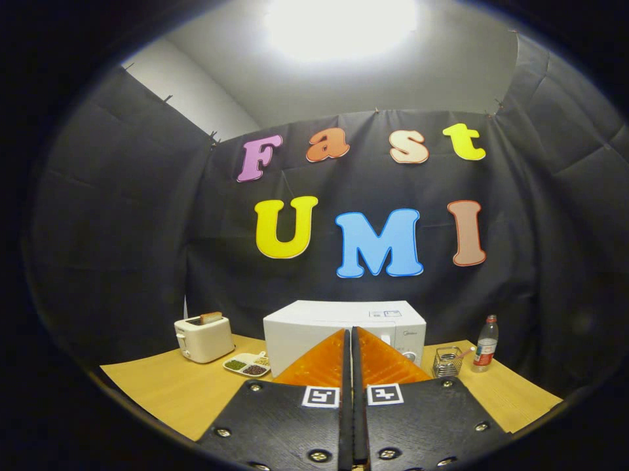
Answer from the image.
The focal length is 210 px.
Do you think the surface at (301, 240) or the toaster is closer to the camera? the toaster
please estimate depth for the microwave approximately 464 mm
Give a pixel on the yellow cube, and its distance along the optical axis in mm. not visible
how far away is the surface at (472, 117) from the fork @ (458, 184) fork not visible
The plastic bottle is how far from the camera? approximately 363 mm
